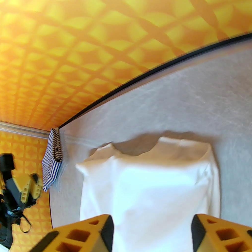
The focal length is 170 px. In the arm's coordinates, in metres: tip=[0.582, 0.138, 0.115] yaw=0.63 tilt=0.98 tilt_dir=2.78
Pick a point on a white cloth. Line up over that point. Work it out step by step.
White cloth: at (147, 186)
Where the gripper would land: (208, 197)
Error right in the picture ≈ -0.090 m
Error up in the picture ≈ 0.014 m
Picture right, in the arm's axes = (cos(yaw), sin(yaw)) = (cos(0.63), sin(0.63)) = (0.808, 0.589)
Picture up, in the arm's axes = (-sin(yaw), cos(yaw)) = (-0.589, 0.808)
Move = error right × picture right + error up × picture up = -0.090 × (0.808, 0.589) + 0.014 × (-0.589, 0.808) = (-0.081, -0.042) m
New position = tip + move = (0.582, 0.138) + (-0.081, -0.042) = (0.501, 0.096) m
Length of the move = √((-0.081)² + (-0.042)²) = 0.091 m
Lined up before the move (within 0.02 m)? 0.091 ≥ 0.02, so no
